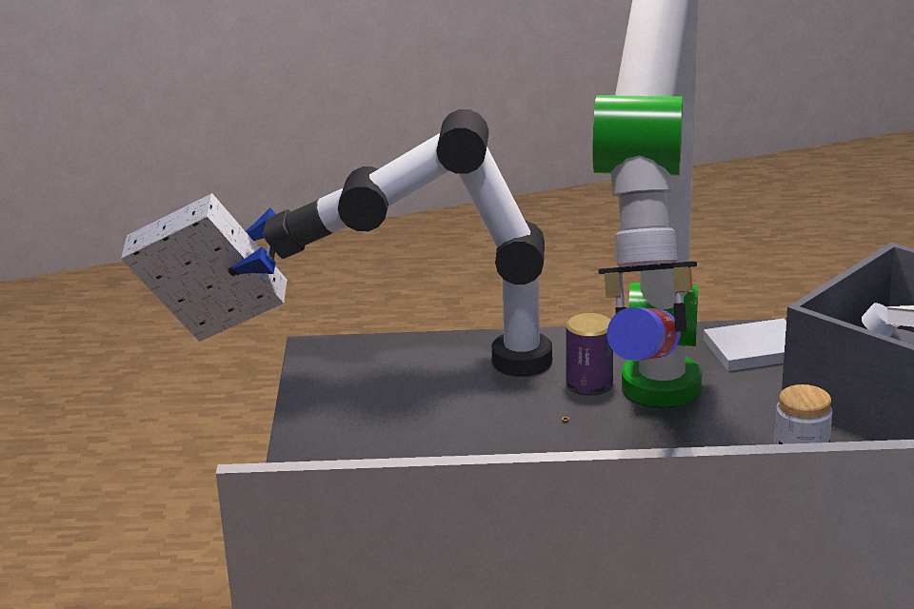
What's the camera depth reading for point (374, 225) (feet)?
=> The camera is 8.0 ft from point (374, 225).
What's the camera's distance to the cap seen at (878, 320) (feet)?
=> The depth is 7.9 ft.
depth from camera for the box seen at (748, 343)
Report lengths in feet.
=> 8.5 ft.
